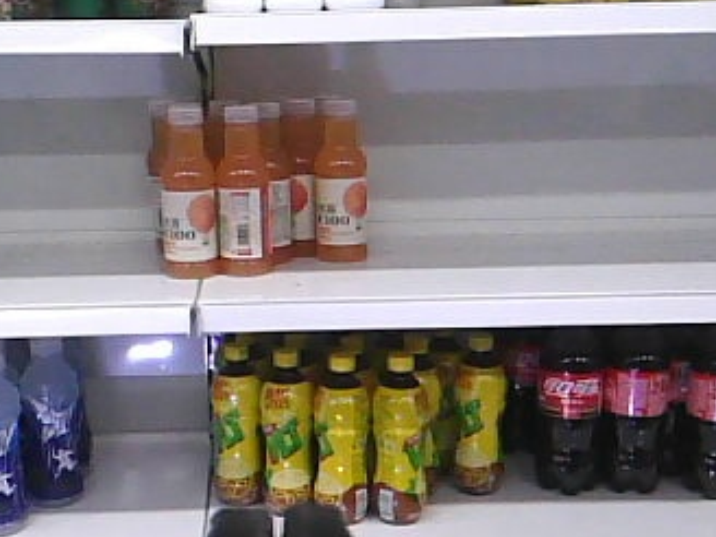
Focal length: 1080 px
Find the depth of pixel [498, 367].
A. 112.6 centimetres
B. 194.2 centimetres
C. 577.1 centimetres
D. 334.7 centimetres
A
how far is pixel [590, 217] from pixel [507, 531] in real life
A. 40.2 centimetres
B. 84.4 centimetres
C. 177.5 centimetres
A
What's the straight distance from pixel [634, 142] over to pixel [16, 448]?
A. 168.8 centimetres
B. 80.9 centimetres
B
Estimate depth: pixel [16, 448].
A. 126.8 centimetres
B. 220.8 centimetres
A
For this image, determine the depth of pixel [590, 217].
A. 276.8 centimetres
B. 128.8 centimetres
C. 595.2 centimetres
B
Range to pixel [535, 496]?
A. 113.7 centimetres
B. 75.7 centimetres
A
